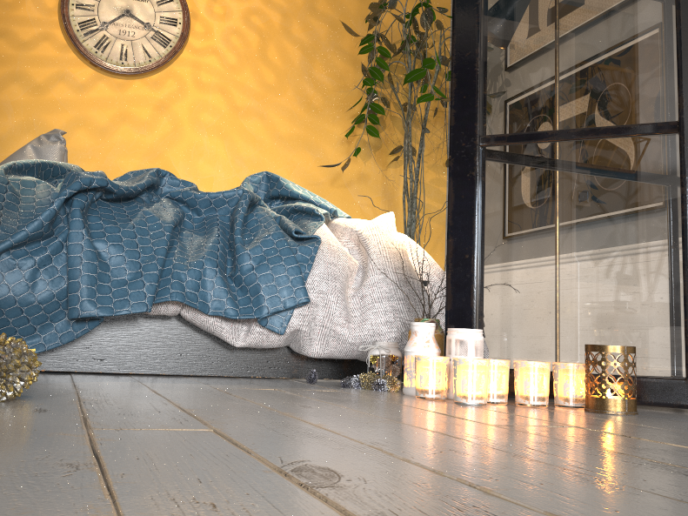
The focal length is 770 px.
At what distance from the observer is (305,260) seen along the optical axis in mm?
2257

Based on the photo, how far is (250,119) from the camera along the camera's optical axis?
4.61m

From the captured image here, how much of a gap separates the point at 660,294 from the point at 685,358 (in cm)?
15

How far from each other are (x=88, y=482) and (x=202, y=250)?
1612 mm

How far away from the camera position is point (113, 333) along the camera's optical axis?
2.17 metres

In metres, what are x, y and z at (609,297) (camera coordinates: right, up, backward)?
(0.63, -0.09, -1.84)

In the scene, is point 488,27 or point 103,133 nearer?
point 488,27

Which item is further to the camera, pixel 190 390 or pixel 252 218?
pixel 252 218

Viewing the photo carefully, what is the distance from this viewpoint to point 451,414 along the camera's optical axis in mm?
1425

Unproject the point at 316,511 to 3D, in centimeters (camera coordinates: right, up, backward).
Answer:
(-2, -18, -57)

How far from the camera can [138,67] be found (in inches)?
172

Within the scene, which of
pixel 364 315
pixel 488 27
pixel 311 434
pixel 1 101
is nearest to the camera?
pixel 311 434

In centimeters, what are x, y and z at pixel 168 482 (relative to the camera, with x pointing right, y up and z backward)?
(-15, -18, -65)

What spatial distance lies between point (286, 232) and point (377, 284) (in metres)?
0.33

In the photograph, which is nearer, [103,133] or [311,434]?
[311,434]

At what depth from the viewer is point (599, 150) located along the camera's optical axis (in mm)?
1886

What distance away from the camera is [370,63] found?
444cm

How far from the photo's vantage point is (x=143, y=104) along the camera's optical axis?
4389 millimetres

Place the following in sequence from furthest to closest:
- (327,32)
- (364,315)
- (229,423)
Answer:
1. (327,32)
2. (364,315)
3. (229,423)

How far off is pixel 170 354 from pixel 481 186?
39.2 inches

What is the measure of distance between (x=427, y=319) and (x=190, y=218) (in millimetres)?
820

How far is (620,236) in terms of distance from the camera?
1.84 metres

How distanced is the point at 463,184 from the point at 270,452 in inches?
51.0
